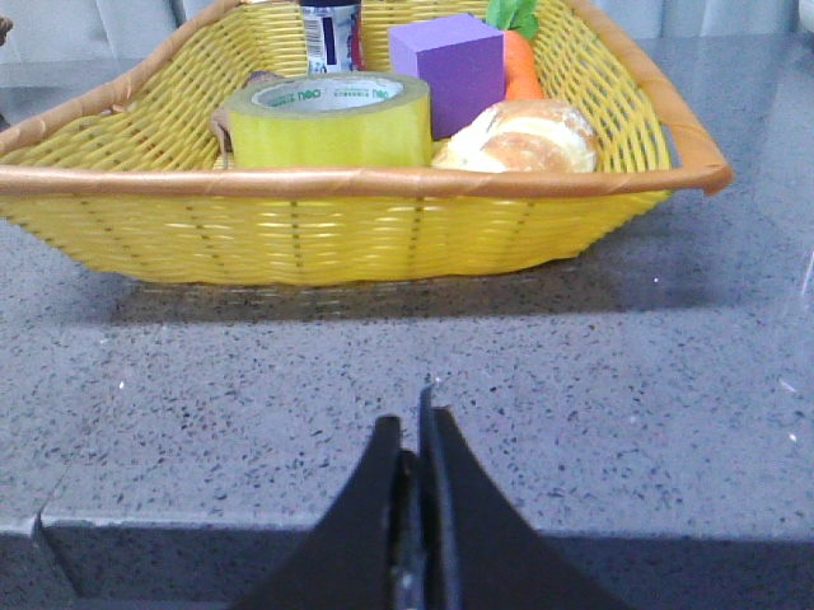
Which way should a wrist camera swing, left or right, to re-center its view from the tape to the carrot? right
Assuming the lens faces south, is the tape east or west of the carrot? east
